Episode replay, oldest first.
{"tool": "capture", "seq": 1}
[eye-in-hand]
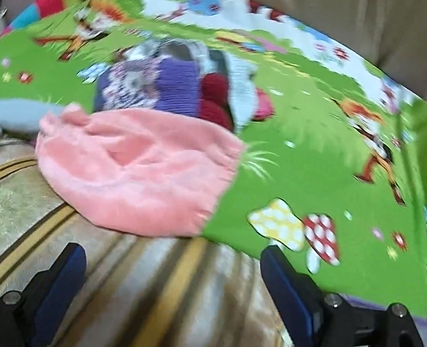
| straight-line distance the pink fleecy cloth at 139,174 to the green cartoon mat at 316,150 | 25.5 cm |
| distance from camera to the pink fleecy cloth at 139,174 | 19.1 cm |
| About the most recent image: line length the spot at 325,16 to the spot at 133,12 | 49.9 cm |
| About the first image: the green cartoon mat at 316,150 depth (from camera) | 34.2 cm |
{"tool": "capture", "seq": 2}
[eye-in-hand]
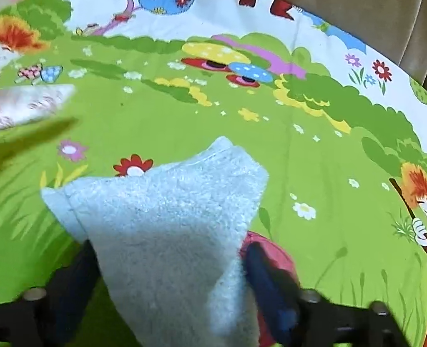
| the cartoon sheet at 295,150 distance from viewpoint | 22.8 cm |
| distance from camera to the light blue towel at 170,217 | 12.8 cm |
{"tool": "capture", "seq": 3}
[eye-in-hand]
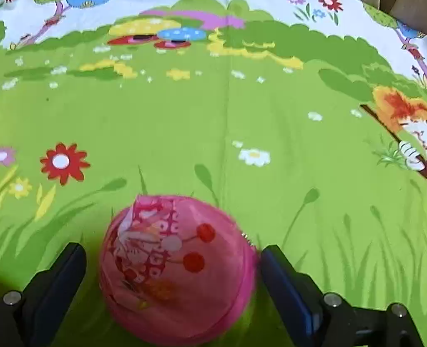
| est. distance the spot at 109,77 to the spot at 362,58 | 31.9 cm |
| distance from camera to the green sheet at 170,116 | 18.2 cm |
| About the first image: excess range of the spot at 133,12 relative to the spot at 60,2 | 16.6 cm |
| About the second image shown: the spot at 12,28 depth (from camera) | 24.5 cm |
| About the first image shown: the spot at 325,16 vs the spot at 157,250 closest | The spot at 157,250 |
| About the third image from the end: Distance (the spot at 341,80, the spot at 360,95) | 5.9 cm |
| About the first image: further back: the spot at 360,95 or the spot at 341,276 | The spot at 360,95 |
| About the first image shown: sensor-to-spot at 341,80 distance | 54.6 cm |
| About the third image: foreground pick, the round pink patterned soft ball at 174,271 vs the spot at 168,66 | The round pink patterned soft ball at 174,271 |
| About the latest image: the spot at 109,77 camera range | 20.7 cm |
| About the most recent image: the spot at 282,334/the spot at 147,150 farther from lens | The spot at 147,150 |
